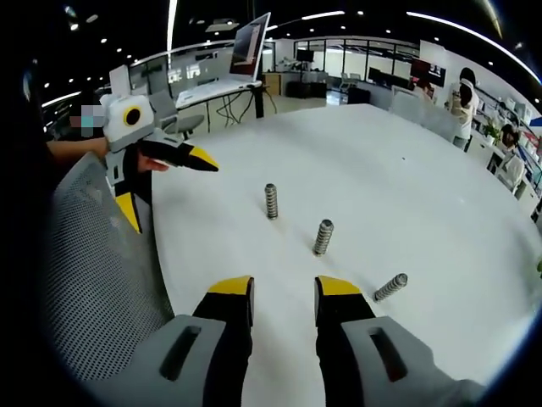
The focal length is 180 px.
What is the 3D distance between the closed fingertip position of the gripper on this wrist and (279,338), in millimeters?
80

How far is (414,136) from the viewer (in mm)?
563

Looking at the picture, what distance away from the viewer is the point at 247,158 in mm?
407

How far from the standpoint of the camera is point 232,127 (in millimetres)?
581

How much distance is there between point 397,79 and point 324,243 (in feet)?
17.84

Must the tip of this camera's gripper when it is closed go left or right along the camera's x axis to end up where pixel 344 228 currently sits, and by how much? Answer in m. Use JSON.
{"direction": "right", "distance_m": 0.093}

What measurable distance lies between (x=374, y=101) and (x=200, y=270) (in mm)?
5070

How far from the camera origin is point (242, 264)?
8.27 inches

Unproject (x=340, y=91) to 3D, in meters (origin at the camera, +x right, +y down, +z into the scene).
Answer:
(1.926, -3.370, 4.590)

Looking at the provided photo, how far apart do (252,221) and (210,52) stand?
21.595ft

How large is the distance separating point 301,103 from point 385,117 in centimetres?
388.4

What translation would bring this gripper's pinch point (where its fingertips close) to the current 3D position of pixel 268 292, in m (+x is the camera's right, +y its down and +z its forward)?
(-0.015, 0.043, 0.057)

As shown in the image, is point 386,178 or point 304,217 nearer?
point 304,217

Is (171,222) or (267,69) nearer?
(171,222)

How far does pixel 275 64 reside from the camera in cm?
460.2

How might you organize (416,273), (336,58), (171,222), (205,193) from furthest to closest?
(336,58), (205,193), (171,222), (416,273)

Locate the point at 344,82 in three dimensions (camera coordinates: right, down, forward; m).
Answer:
(2.016, -3.560, 4.337)

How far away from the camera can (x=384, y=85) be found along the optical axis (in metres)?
3.46

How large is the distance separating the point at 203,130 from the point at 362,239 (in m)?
2.86

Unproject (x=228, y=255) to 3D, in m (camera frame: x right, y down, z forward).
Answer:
(-0.065, 0.073, 0.219)

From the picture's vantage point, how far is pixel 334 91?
15.430 ft

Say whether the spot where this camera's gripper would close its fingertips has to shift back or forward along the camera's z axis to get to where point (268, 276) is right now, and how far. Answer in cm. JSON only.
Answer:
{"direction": "forward", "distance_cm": 7.2}

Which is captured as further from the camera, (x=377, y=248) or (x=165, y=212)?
(x=165, y=212)

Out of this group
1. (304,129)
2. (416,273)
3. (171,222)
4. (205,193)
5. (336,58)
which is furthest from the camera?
(336,58)

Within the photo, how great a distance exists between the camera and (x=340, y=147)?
1.450 ft

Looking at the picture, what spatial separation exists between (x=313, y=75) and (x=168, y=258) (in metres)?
5.79

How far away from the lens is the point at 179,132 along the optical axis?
1.81 meters
